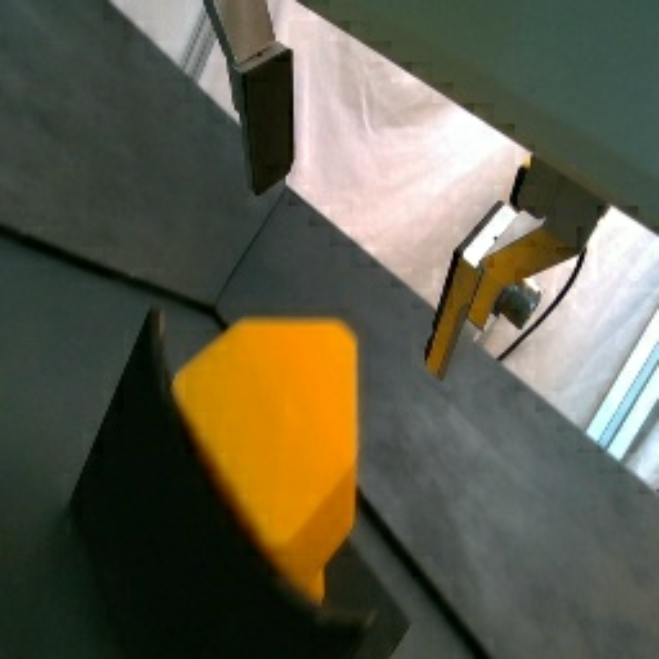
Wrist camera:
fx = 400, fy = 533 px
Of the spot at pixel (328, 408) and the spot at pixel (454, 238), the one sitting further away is the spot at pixel (454, 238).
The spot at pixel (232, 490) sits 12.3 cm from the camera.
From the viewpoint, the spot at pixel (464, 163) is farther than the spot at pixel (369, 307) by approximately 14.5 cm.
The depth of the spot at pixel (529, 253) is 9.6 cm.
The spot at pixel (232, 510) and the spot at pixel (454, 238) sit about 54.6 cm from each other.
